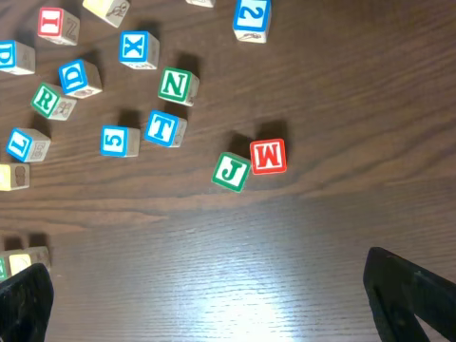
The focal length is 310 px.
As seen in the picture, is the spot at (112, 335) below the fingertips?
yes
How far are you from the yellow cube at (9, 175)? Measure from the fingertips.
34.2 cm
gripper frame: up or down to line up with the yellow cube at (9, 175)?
down
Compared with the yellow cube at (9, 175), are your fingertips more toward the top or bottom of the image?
bottom
